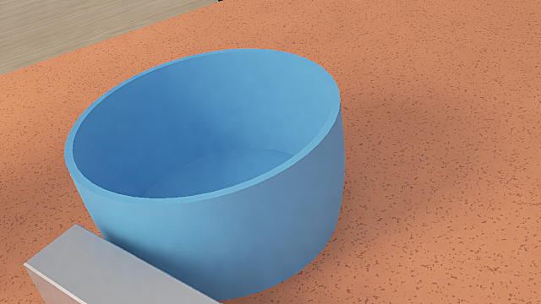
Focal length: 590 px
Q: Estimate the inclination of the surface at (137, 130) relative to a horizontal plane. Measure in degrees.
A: 86
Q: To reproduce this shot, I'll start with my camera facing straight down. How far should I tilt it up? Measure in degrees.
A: 55
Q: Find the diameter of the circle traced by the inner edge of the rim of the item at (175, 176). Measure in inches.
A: 4.5
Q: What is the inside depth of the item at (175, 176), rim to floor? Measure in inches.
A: 2.3
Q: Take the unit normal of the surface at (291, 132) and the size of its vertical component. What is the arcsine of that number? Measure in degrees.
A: 10
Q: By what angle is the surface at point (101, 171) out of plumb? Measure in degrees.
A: 4
